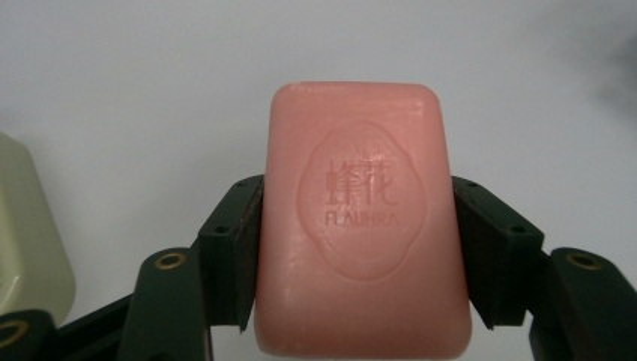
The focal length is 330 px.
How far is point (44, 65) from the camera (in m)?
0.214
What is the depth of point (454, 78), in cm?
23.6
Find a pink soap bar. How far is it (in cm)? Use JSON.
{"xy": [361, 286], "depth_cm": 7.4}
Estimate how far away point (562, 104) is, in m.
0.233
